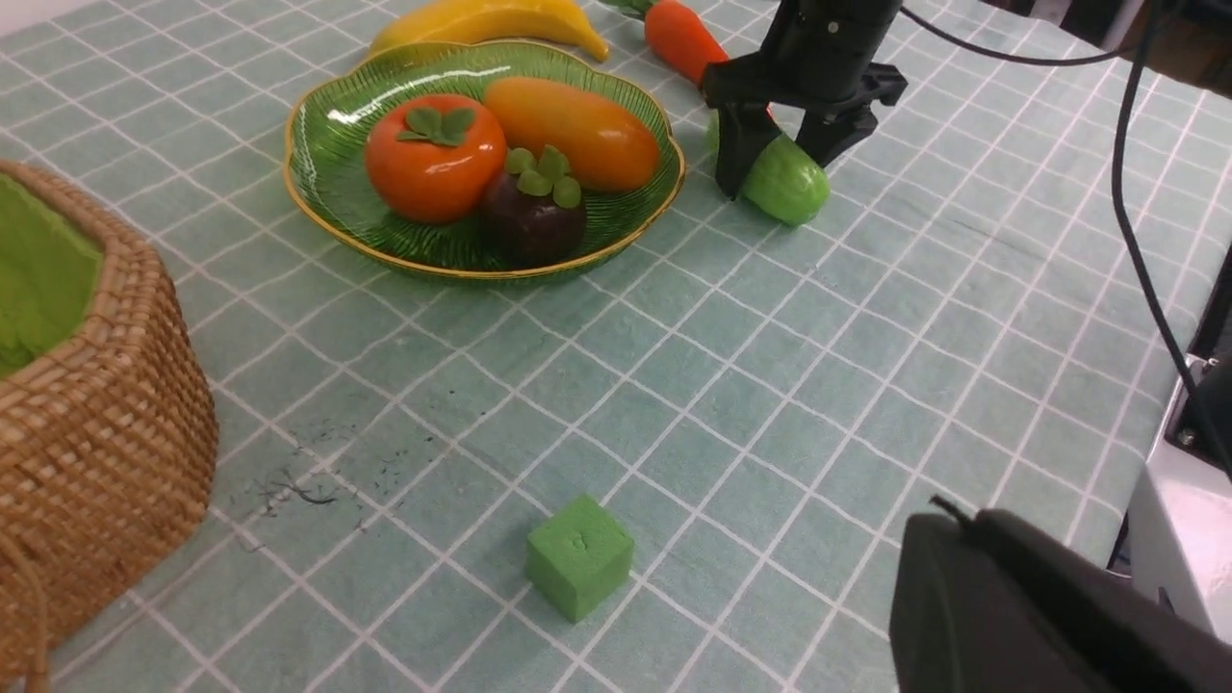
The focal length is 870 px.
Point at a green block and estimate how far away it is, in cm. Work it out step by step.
Position in the image: (578, 556)
Edges: (538, 591), (616, 521)
Size in pixels = √((616 − 538)² + (591 − 521)²) = 105 px
True size ≈ 4.9 cm
Depth = focal length × true size / size in pixels = 870 × 4.9 / 105 = 40.6 cm
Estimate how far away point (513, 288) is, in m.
0.547
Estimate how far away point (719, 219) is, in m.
0.621
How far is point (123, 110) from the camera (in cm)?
63.0
